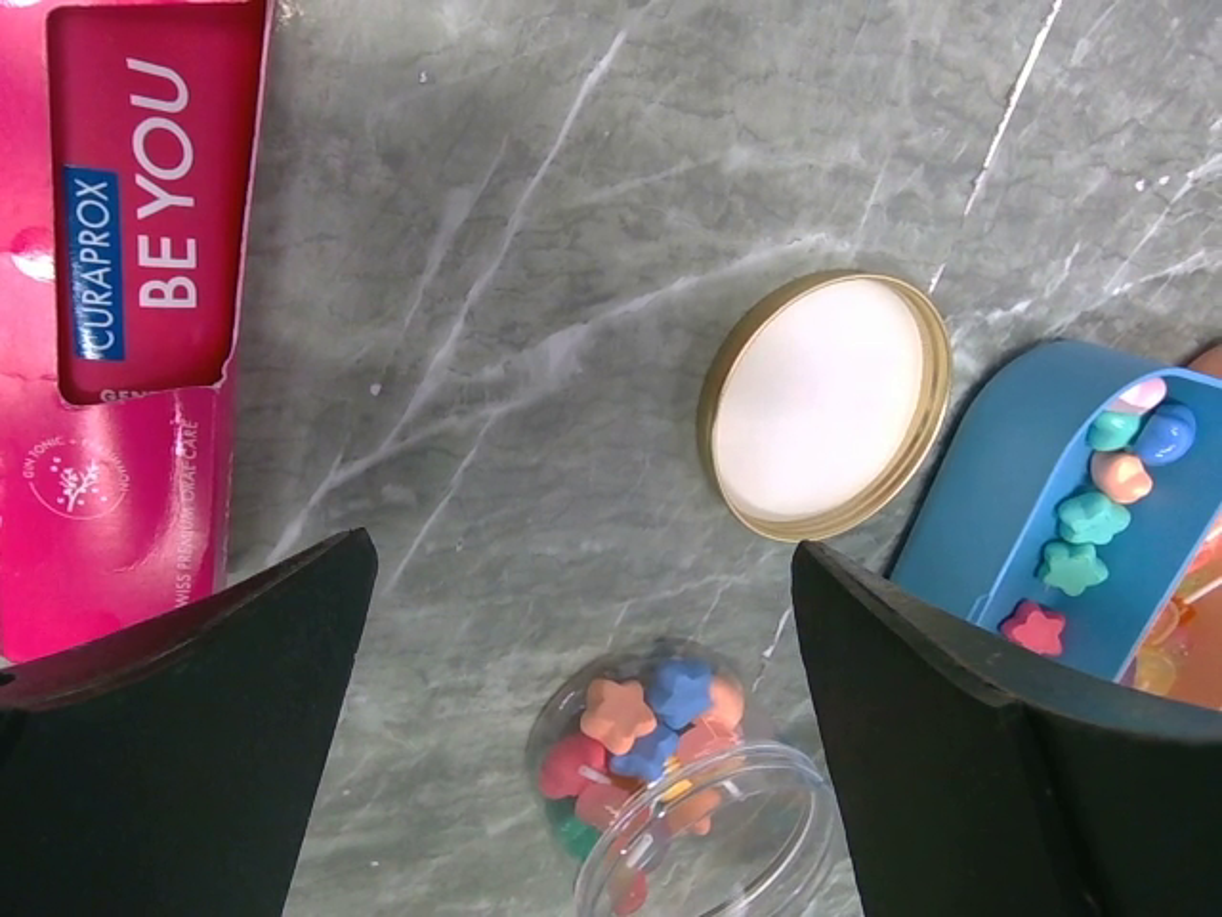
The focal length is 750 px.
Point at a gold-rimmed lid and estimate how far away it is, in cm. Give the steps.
Location: (823, 404)
Endpoints: (724, 500), (926, 298)
Size in pixels = sqrt((926 - 724)^2 + (500 - 298)^2) = 286 px
Real size: about 8.4 cm
Distance from the camera = focal length * real size / size in pixels = 750 * 8.4 / 286 = 22.0 cm
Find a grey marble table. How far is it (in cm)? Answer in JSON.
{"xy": [537, 287], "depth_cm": 18.4}
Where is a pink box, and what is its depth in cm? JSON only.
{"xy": [134, 327], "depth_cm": 13.1}
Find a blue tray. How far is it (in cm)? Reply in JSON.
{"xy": [1012, 478], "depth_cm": 23.2}
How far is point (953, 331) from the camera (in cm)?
24.2
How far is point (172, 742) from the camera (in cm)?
8.2
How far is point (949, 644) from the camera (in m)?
0.09
